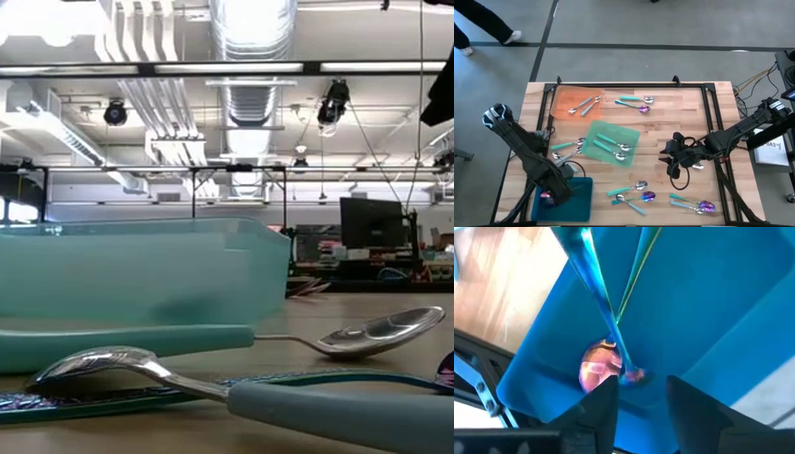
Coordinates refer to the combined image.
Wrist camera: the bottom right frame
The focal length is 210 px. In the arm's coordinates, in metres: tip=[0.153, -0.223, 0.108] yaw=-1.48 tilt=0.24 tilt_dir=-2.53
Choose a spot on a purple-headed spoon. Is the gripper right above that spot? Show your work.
Purple-headed spoon: pixel (598, 365)
Going straight down, the gripper lands at: (620, 305)
Error right in the picture ≈ -0.024 m
Error up in the picture ≈ -0.051 m
Picture right, in the arm's axes = (cos(yaw), sin(yaw)) = (cos(-1.48), sin(-1.48)) = (0.091, -0.996)
Picture up, in the arm's axes = (-sin(yaw), cos(yaw)) = (0.996, 0.091)
Move = error right × picture right + error up × picture up = -0.024 × (0.091, -0.996) + (-0.051) × (0.996, 0.091) = (-0.053, 0.019) m
New position = tip + move = (0.153, -0.223) + (-0.053, 0.019) = (0.100, -0.204) m
Length of the move = √((-0.053)² + 0.019²) = 0.056 m
Lined up (within 0.02 m)? 0.056 ≥ 0.02, so no
